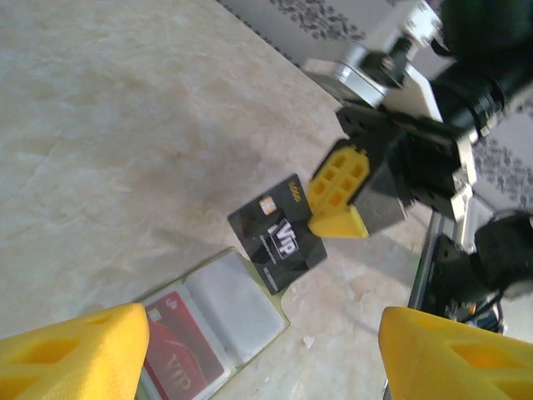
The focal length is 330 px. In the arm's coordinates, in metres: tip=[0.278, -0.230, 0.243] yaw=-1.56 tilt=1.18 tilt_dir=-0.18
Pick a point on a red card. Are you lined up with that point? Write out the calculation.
Red card: pixel (179, 354)
Going straight down, the gripper lands: below the picture
Gap right in the picture ≈ 0.021 m
Gap up in the picture ≈ 0.042 m
Picture right, in the arm's axes = (cos(yaw), sin(yaw)) = (cos(-1.56), sin(-1.56)) = (0.011, -1.000)
Picture up, in the arm's axes = (-sin(yaw), cos(yaw)) = (1.000, 0.011)
Move = gap right · picture right + gap up · picture up = 0.021 · (0.011, -1.000) + 0.042 · (1.000, 0.011) = (0.042, -0.021) m
Target = tip + move = (0.278, -0.230) + (0.042, -0.021) = (0.320, -0.251) m
Length of the move = √(0.042² + (-0.021)²) = 0.047 m
Lined up (within 0.02 m)? 0.047 ≥ 0.02, so no
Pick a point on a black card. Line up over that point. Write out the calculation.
Black card: pixel (279, 237)
Going straight down, the gripper lands: below the picture
Gap right in the picture ≈ 0.050 m
Gap up in the picture ≈ 0.090 m
Picture right, in the arm's axes = (cos(yaw), sin(yaw)) = (cos(-1.56), sin(-1.56)) = (0.011, -1.000)
Picture up, in the arm's axes = (-sin(yaw), cos(yaw)) = (1.000, 0.011)
Move = gap right · picture right + gap up · picture up = 0.050 · (0.011, -1.000) + 0.090 · (1.000, 0.011) = (0.091, -0.049) m
Target = tip + move = (0.278, -0.230) + (0.091, -0.049) = (0.369, -0.279) m
Length of the move = √(0.091² + (-0.049)²) = 0.103 m
Lined up to begin with (within 0.02 m)? 0.103 ≥ 0.02, so no
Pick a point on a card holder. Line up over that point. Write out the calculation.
Card holder: pixel (241, 308)
Going straight down, the gripper lands: below the picture
Gap right in the picture ≈ 0.077 m
Gap up in the picture ≈ 0.091 m
Picture right, in the arm's axes = (cos(yaw), sin(yaw)) = (cos(-1.56), sin(-1.56)) = (0.011, -1.000)
Picture up, in the arm's axes = (-sin(yaw), cos(yaw)) = (1.000, 0.011)
Move = gap right · picture right + gap up · picture up = 0.077 · (0.011, -1.000) + 0.091 · (1.000, 0.011) = (0.092, -0.076) m
Target = tip + move = (0.278, -0.230) + (0.092, -0.076) = (0.370, -0.306) m
Length of the move = √(0.092² + (-0.076)²) = 0.119 m
Lined up to begin with (within 0.02 m)? 0.119 ≥ 0.02, so no
